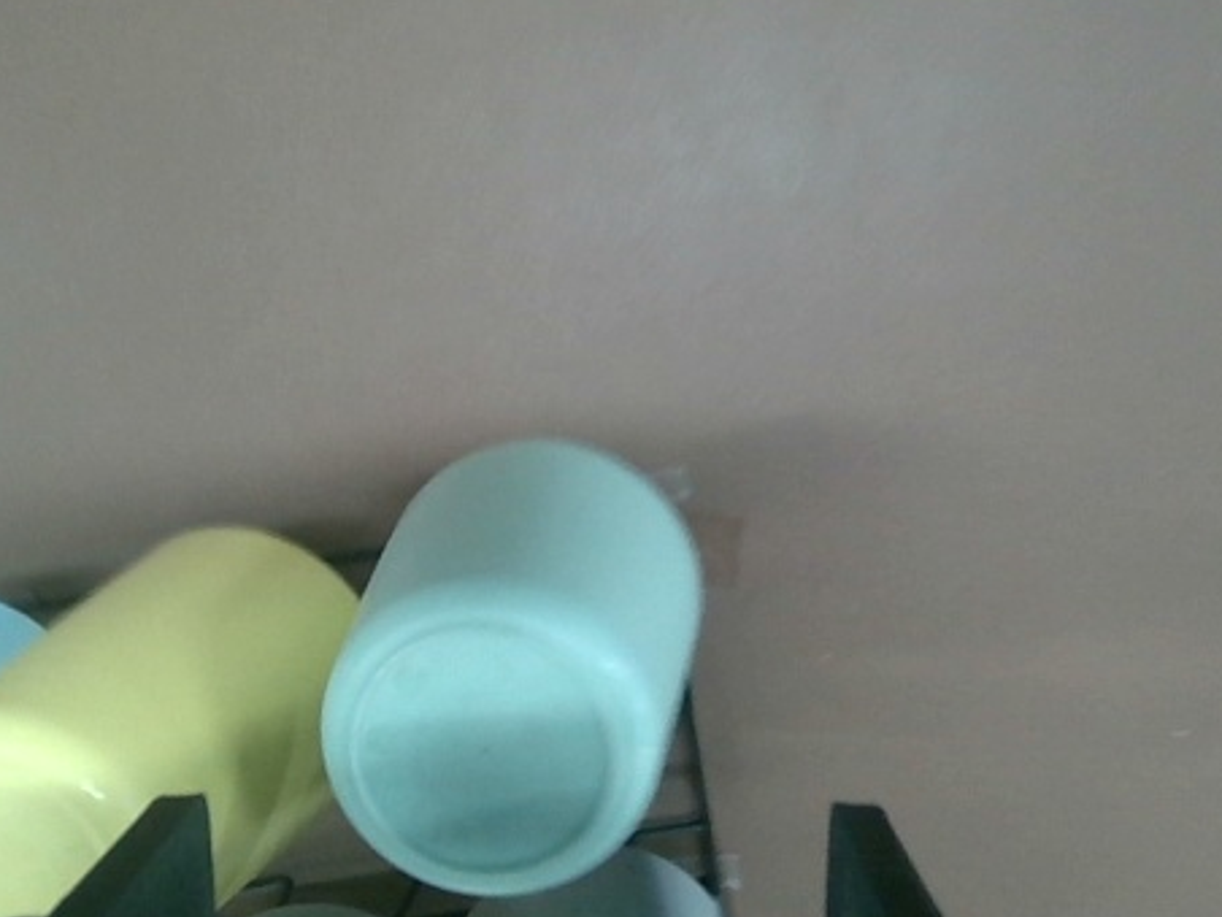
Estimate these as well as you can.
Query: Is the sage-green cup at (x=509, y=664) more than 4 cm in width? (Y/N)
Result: Y
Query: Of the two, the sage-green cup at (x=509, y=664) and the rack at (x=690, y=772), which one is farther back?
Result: rack
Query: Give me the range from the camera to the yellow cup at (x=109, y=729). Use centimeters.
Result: 19
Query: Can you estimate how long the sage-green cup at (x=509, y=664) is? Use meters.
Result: 0.10
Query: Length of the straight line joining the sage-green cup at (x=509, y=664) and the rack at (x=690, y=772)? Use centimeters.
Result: 19
